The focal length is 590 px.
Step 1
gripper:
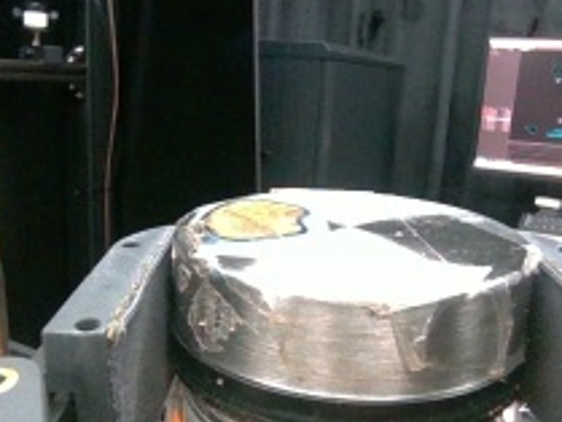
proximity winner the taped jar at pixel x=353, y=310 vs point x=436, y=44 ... taped jar at pixel x=353, y=310
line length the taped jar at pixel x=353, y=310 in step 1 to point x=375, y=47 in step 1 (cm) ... 232
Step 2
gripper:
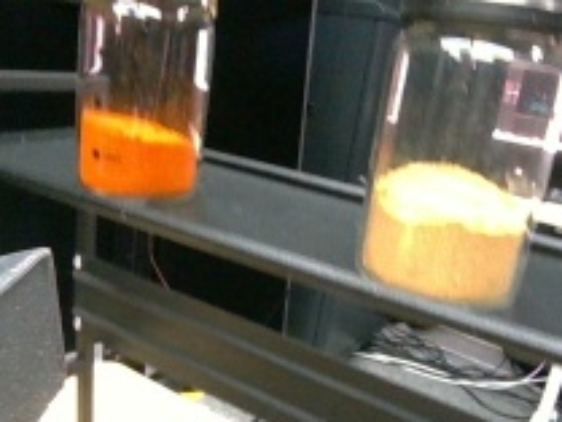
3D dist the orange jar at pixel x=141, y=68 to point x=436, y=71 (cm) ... 13
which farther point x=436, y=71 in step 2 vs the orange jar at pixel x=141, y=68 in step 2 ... orange jar at pixel x=141, y=68 in step 2
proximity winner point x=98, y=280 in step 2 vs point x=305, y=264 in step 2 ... point x=305, y=264 in step 2
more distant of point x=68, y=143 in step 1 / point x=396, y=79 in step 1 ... point x=396, y=79 in step 1
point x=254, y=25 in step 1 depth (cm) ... 120
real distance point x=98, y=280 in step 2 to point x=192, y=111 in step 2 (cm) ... 17
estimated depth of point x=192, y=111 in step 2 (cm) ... 26
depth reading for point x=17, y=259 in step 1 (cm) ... 131
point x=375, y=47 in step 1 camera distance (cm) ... 227
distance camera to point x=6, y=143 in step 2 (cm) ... 33
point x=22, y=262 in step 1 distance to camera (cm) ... 132
